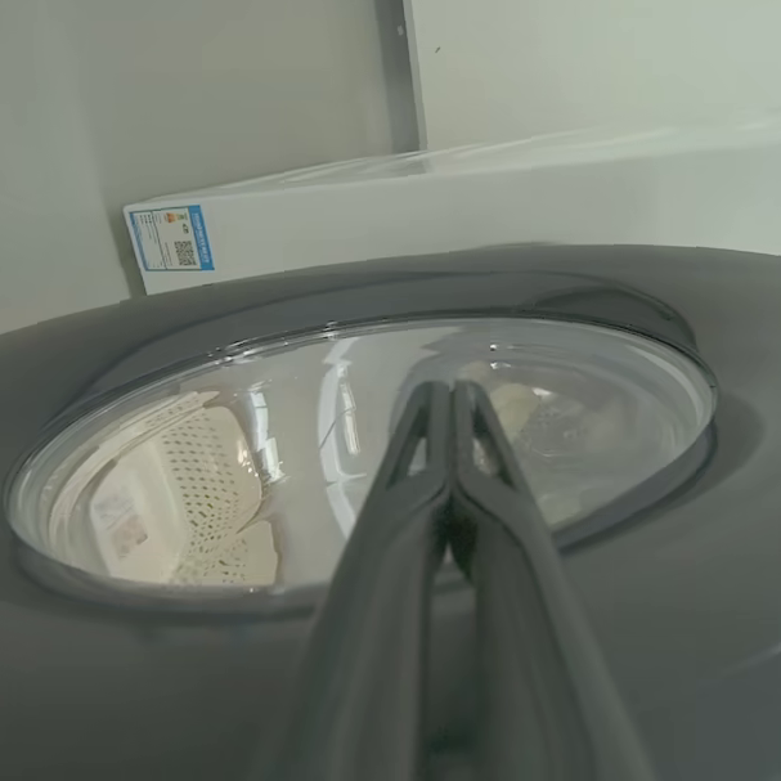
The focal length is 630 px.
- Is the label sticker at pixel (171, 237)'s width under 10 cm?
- yes
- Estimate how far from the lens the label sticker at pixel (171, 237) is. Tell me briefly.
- 66.2 cm or so.
